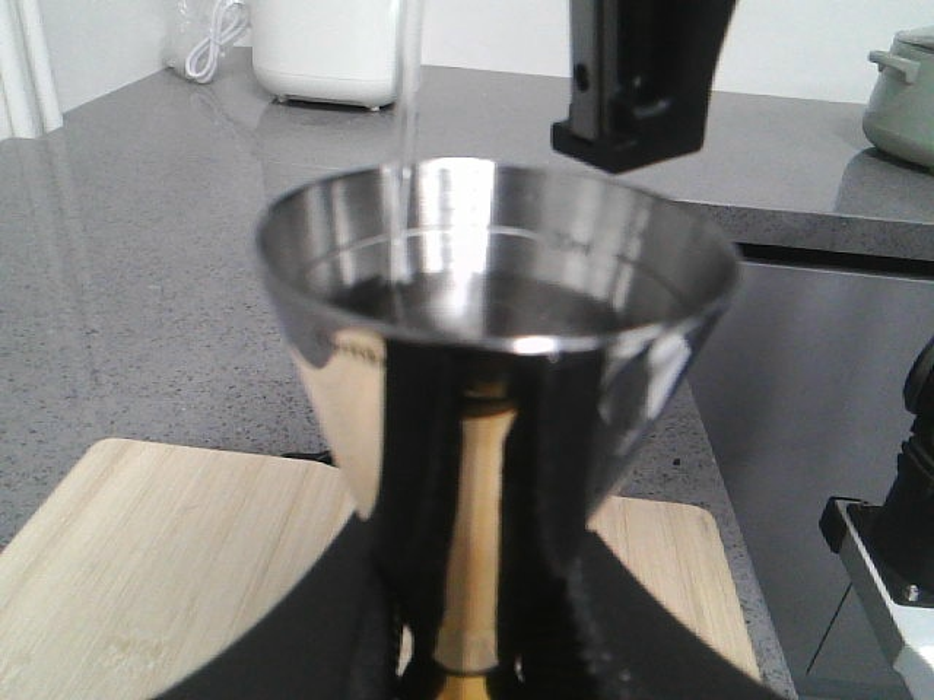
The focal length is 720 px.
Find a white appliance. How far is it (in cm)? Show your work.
Pixel: (318, 50)
Edges: (253, 53), (399, 53)
Size in pixels = 399 - 253 = 146 px
True size: about 18.7 cm
Distance = focal length * true size / size in pixels = 720 * 18.7 / 146 = 92.2 cm
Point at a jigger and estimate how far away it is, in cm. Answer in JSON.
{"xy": [491, 346], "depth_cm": 5.4}
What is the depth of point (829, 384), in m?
0.82
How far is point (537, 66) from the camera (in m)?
1.26
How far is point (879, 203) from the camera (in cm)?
78.4
